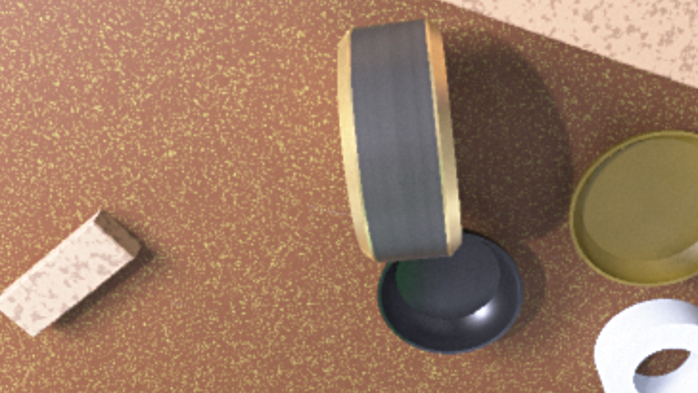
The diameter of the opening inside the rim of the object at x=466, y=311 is 6.0 centimetres.
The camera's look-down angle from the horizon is 63°.
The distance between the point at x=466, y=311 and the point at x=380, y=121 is 14.7 centimetres.
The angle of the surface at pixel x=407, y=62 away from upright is 31°.
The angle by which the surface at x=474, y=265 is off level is 0°.
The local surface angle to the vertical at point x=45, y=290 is 90°.
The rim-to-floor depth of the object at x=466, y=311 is 1.5 centimetres.
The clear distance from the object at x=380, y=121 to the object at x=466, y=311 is 1.4 centimetres.
